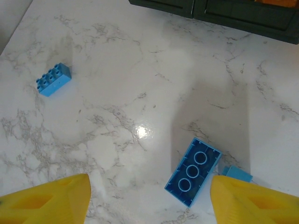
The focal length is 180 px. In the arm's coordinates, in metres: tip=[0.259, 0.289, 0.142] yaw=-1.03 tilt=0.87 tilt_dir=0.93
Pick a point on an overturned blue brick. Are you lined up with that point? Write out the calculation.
Overturned blue brick: at (194, 171)
Spot straight below the gripper: (194, 183)
Error right in the image ≈ 0.001 m
Error up in the image ≈ 0.012 m
Image right, in the arm's axes = (cos(yaw), sin(yaw)) = (cos(-1.03), sin(-1.03)) = (0.515, -0.857)
Image up, in the arm's axes = (-sin(yaw), cos(yaw)) = (0.857, 0.515)
Move = error right × image right + error up × image up = 0.001 × (0.515, -0.857) + 0.012 × (0.857, 0.515) = (0.011, 0.005) m
New position = tip + move = (0.259, 0.289) + (0.011, 0.005) = (0.270, 0.294) m
Length of the move = √(0.011² + 0.005²) = 0.012 m
Lined up (within 0.02 m)? 0.012 < 0.02, so yes
